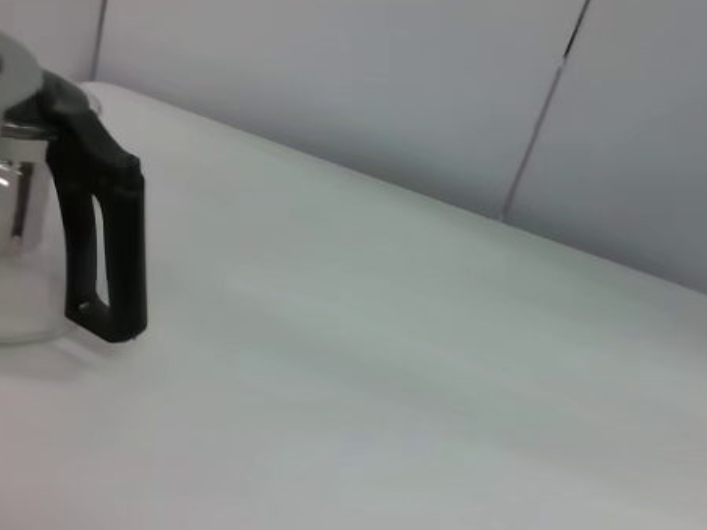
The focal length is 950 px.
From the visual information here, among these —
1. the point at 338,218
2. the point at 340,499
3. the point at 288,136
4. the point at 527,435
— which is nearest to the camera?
the point at 340,499

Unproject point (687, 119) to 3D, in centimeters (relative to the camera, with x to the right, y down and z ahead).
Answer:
(27.8, -12.1, 81.7)

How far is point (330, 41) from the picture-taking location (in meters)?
0.83

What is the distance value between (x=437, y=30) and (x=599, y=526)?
471 mm

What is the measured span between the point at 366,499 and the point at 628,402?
0.785 feet

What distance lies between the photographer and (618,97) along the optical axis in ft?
2.68

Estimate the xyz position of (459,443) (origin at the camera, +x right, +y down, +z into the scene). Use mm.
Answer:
(57, 96, 508)

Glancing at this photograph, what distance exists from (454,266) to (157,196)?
227 mm

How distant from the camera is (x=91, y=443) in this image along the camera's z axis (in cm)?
42.2

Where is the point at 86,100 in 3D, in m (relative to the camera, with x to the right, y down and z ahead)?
(-0.128, -0.079, 0.462)

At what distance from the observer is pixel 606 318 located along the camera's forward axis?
0.72 m

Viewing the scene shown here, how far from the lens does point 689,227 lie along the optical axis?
85.1 centimetres

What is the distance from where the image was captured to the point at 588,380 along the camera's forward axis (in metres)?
0.62

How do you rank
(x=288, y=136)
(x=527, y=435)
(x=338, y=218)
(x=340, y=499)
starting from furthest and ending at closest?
1. (x=288, y=136)
2. (x=338, y=218)
3. (x=527, y=435)
4. (x=340, y=499)

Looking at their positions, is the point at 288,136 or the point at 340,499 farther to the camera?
the point at 288,136

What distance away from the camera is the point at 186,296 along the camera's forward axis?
1.856 feet

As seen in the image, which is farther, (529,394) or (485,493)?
(529,394)

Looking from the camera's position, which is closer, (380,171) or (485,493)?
(485,493)

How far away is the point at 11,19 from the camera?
70.1cm

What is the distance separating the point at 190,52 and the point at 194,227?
0.836 ft

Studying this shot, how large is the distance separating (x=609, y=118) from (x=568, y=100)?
0.123ft

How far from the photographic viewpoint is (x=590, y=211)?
0.86 metres

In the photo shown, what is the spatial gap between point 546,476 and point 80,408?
24.3cm
